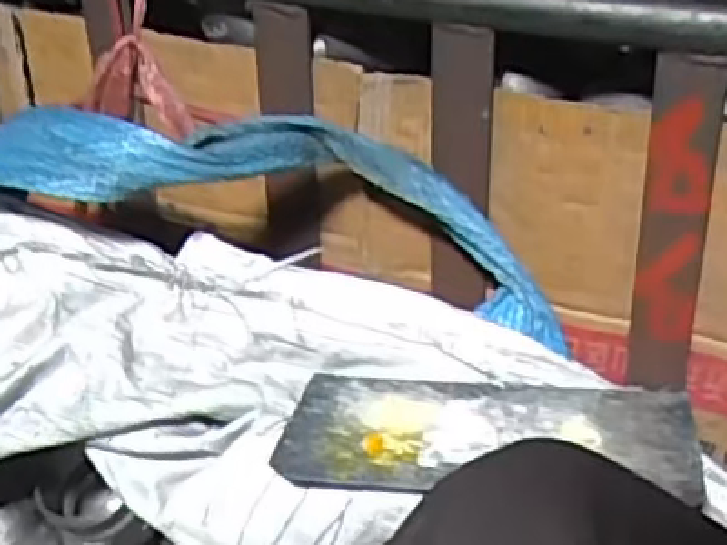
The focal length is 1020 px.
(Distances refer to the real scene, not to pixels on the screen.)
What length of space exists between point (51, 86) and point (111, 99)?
0.07 metres

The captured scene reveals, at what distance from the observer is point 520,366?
64.3 cm

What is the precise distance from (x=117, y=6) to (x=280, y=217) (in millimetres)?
186

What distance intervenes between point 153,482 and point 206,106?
256 millimetres

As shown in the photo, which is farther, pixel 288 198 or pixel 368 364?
pixel 288 198

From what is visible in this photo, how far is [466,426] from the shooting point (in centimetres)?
60.0

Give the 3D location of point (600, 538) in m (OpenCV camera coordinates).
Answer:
(0.102, 0.114, 0.437)

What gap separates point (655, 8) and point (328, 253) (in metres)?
0.30

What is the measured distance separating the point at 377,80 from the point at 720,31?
21.0cm

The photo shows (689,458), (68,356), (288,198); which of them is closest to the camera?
(689,458)

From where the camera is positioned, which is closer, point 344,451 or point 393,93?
point 344,451

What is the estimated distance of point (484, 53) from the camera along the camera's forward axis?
1.995ft

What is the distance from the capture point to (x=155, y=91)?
0.71 meters

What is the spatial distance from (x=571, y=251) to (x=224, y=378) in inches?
9.47

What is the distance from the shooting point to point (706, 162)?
605 millimetres

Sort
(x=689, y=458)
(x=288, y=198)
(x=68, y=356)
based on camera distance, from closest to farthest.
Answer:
1. (x=689, y=458)
2. (x=68, y=356)
3. (x=288, y=198)

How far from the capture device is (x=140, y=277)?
66.3 centimetres

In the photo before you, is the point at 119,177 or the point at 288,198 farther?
the point at 288,198

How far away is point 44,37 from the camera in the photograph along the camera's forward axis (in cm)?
73.4

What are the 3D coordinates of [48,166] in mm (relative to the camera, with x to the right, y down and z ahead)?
(-177, -60, 573)

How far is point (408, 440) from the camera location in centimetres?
59.3

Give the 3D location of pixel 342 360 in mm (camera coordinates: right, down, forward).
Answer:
(-14, 57, 661)

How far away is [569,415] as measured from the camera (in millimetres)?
609
